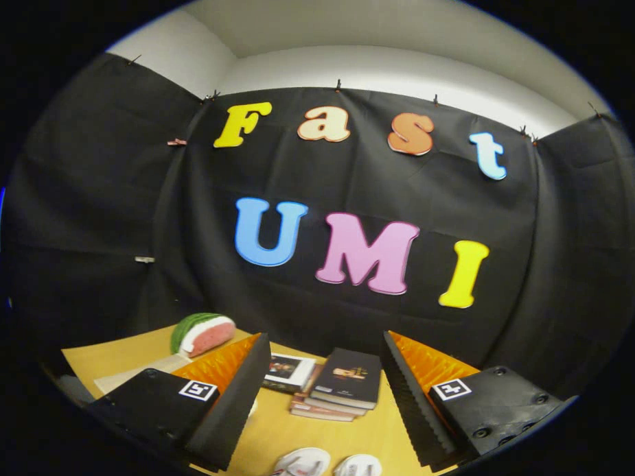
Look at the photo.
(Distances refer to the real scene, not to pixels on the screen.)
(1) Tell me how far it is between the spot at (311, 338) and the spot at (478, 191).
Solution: 98.2 centimetres
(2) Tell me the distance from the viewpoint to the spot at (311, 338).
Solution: 83.6 centimetres
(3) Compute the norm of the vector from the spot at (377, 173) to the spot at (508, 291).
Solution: 81.1 centimetres
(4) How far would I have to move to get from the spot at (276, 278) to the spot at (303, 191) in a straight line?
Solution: 41.9 centimetres
